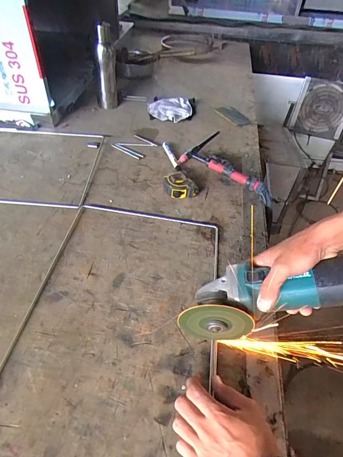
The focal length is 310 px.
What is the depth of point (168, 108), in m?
1.015
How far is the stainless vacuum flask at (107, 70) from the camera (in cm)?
94.0
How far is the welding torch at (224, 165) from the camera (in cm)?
79.7
